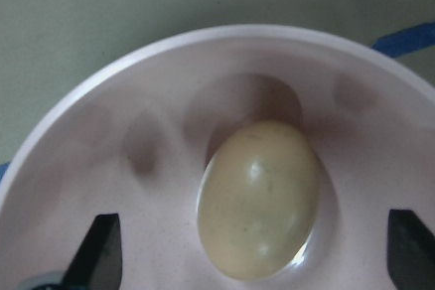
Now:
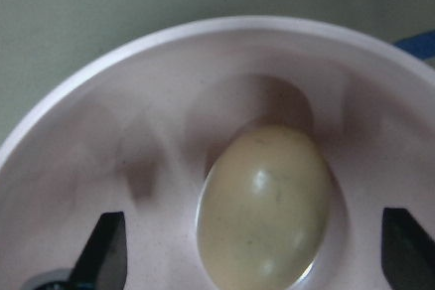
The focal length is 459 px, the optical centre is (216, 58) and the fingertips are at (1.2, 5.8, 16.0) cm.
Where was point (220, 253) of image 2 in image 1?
[219, 240]
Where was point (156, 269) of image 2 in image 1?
[161, 255]
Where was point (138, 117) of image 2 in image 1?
[141, 116]
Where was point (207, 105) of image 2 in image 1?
[205, 102]
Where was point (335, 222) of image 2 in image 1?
[324, 207]
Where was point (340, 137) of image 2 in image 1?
[327, 128]
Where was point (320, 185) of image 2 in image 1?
[309, 174]
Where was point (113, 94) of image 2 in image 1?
[118, 97]
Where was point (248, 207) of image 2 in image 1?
[243, 197]
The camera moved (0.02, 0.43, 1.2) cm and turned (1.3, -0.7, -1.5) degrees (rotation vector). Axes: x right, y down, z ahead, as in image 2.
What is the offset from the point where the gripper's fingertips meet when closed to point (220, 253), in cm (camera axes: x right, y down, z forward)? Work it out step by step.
Match in image 1: (219, 240)
Lens distortion: small
Corrected for the turn = (219, 240) rotated by (-1.3, 0.7, 1.5) degrees = (220, 252)
Disparity in y = 252 − 253 = -1 px, too small to triangulate
Estimated depth ≈ 14.5 cm
Right of the camera = (x − centre x) × depth / focal length = (220 − 216) × 14.5 / 459 = 0.1 cm
Down from the camera = (y − centre y) × depth / focal length = (253 − 58) × 14.5 / 459 = 6.2 cm
Offset = (right, down, depth) − fingertips = (0.1, 6.2, 14.5) − (1.2, 5.8, 16.0) = (-1.1, 0.4, -1.5) cm
Is that point where the fingertips would close? yes
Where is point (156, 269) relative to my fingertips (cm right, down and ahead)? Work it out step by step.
Match in image 1: (161, 255)
Lens distortion: small
Corrected for the turn = (161, 255) rotated by (-1.3, 0.7, 1.5) degrees = (161, 266)
Disparity in x = 161 − 156 = 5 px, too small to triangulate
Estimated depth ≈ 17.2 cm
Right of the camera = (x − centre x) × depth / focal length = (156 − 216) × 17.2 / 459 = -2.2 cm
Down from the camera = (y − centre y) × depth / focal length = (269 − 58) × 17.2 / 459 = 7.9 cm
Offset = (right, down, depth) − fingertips = (-2.2, 7.9, 17.2) − (1.2, 5.8, 16.0) = (-3.4, 2.1, 1.2) cm
Is that point where the fingertips would close? no
